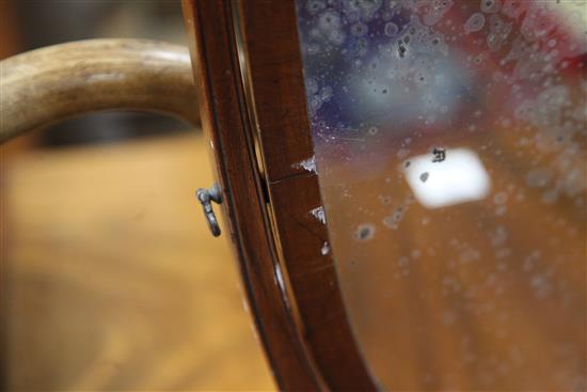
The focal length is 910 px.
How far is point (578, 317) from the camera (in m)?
0.513
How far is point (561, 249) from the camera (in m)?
0.479
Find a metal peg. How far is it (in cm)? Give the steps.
Pixel: (208, 206)
Edges: (208, 189), (215, 236)
Size in the image = √((215 − 208)² + (236 − 189)²) = 48 px
True size ≈ 1.9 cm
Depth = focal length × true size / size in the image = 910 × 1.9 / 48 = 36.0 cm
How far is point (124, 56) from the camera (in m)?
0.409
